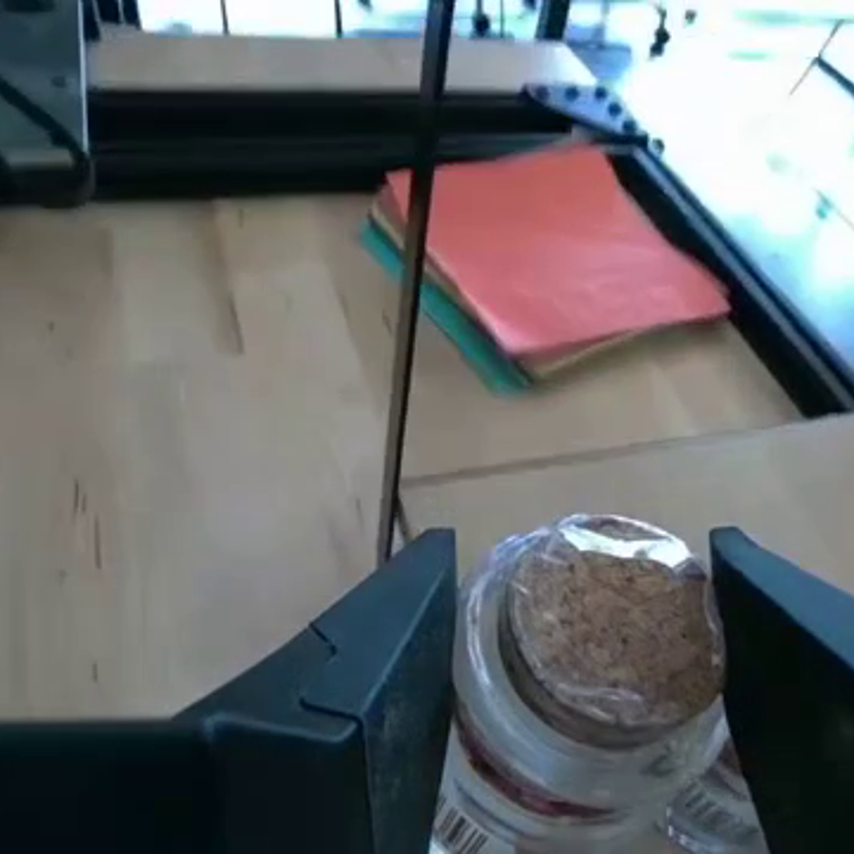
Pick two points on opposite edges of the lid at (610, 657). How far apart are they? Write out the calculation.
Physical span ~ 3.0 cm
Edges: (610, 518), (610, 746)
Span in the image = 746 - 518 = 228 px
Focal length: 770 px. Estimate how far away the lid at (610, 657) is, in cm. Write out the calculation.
Distance = focal length * physical span / span in the image = 770 * 3.0 / 228 = 10.1 cm
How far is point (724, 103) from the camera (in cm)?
263.2
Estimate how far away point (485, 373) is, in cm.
32.4
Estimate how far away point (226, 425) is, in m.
0.283
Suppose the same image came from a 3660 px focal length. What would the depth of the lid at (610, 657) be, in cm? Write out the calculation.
Distance = focal length * physical span / span in the image = 3660 * 3.0 / 228 = 48.2 cm
